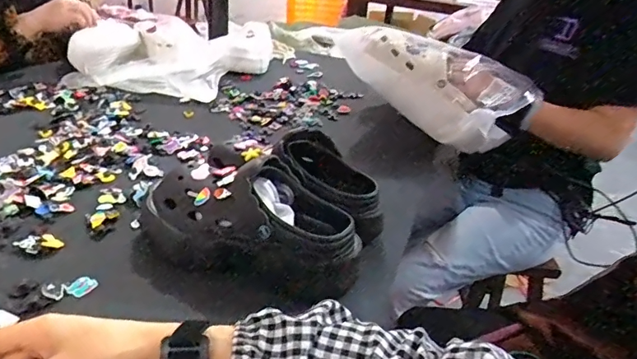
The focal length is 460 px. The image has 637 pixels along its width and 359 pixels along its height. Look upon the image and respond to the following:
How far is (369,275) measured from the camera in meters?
0.976

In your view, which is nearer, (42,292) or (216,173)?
(42,292)

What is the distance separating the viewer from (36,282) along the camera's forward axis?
1.596 ft

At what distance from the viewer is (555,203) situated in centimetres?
102.9

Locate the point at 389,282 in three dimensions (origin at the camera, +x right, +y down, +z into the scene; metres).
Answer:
(0.150, 0.218, 0.975)

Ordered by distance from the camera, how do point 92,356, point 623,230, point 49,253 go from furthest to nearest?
1. point 623,230
2. point 49,253
3. point 92,356

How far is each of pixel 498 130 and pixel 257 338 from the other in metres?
0.731

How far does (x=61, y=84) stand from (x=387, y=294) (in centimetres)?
83.6

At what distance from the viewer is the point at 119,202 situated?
63.7 centimetres

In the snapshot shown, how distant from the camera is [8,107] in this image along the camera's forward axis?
878mm

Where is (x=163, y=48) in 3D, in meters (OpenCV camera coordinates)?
(-0.383, -0.324, 1.142)

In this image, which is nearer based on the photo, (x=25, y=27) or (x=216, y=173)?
(x=216, y=173)

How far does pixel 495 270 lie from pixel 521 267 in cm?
6.2

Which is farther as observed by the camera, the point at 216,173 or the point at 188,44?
the point at 188,44

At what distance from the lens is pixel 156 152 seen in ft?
2.547

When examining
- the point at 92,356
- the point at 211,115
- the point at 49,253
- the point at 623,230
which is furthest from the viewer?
the point at 623,230

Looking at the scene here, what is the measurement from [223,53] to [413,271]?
28.34 inches

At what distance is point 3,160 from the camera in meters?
0.700

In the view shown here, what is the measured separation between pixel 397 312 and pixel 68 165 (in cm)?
68.9

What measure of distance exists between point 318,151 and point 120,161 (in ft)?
1.073

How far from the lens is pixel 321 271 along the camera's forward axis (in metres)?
0.496

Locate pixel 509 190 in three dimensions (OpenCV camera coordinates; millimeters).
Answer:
(422, 25, 1022)

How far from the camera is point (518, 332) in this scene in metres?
0.947
